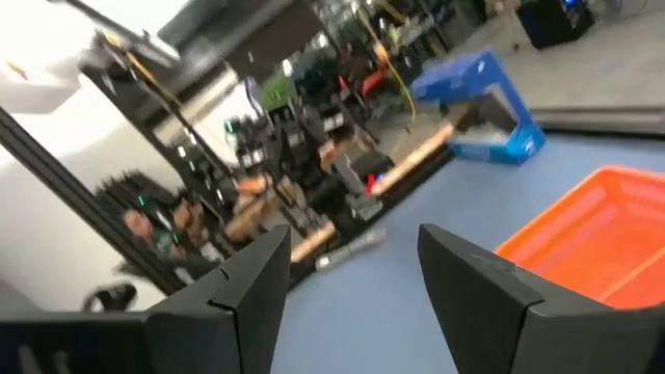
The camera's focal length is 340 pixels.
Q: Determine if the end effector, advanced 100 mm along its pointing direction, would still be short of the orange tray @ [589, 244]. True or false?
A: true
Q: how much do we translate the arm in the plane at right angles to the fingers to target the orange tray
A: Move 235 mm right and 108 mm down to align with the orange tray.
